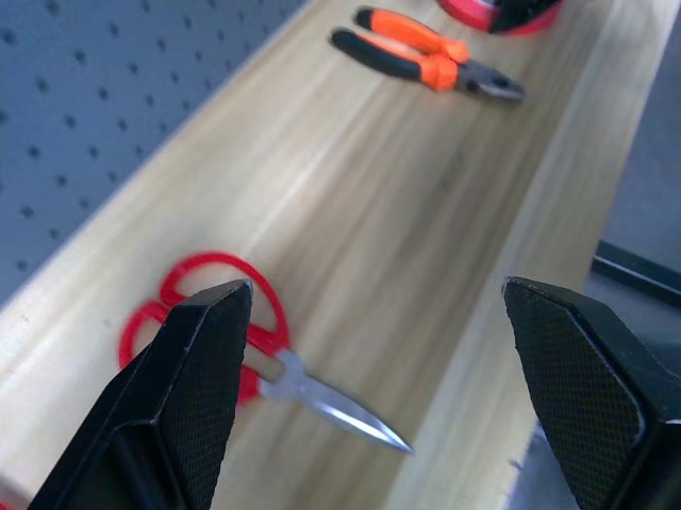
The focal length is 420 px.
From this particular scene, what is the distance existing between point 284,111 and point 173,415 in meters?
0.27

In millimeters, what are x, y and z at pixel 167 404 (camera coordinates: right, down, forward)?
(-25, 22, 62)

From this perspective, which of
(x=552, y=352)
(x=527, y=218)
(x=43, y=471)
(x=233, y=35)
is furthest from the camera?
(x=233, y=35)

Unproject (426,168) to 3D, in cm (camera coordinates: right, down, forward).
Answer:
(5.8, -6.1, 28.2)

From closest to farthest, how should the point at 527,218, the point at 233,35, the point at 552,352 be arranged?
the point at 552,352
the point at 527,218
the point at 233,35

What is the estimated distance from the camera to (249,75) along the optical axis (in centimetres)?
31.6

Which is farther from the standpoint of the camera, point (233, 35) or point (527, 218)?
point (233, 35)

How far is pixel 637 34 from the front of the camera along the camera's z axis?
1.176ft

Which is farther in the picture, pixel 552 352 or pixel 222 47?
pixel 222 47

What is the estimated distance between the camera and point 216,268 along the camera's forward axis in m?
0.25

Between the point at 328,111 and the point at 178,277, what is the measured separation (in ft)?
0.52

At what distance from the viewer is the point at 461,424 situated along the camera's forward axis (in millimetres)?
214

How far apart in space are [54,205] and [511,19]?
365 millimetres

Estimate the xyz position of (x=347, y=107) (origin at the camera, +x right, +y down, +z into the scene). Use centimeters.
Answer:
(0.6, -10.9, 30.4)

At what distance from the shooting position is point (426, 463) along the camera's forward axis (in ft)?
0.68

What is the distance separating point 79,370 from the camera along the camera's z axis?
22.2 centimetres

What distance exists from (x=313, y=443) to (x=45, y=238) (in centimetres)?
20.0

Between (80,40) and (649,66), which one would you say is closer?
(80,40)

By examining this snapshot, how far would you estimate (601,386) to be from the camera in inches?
2.60

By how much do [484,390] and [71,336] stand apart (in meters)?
0.23

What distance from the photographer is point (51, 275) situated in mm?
247

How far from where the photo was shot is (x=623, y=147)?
0.30 meters

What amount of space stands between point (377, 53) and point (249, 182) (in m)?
0.14
